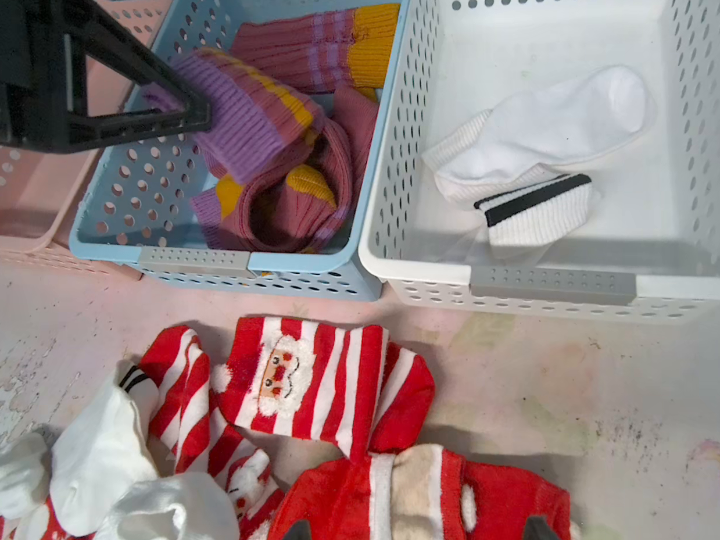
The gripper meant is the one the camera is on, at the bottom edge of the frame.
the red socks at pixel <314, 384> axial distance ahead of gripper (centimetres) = 16.6
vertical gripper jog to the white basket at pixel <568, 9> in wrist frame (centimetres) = 15.7 up
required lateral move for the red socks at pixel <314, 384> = left
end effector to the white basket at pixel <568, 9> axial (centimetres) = 36.6
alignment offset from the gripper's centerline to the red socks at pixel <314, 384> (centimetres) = 6.8 left / 8.1 down
